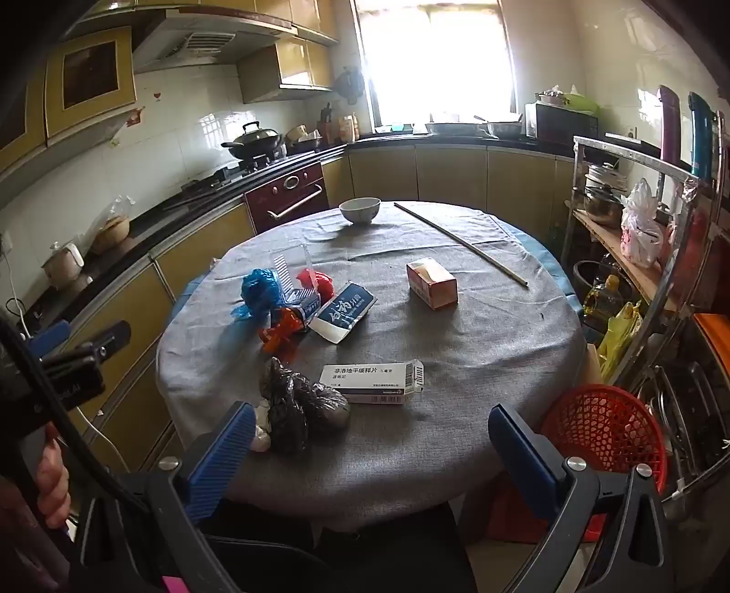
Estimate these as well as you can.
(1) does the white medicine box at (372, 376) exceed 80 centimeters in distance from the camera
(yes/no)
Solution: No
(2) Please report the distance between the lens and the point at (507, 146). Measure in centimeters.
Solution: 122.7
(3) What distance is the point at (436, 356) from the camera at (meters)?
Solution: 0.352
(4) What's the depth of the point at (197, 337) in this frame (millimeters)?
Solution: 455
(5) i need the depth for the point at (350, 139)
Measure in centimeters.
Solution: 184.0
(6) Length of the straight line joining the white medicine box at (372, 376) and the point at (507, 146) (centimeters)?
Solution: 159.6
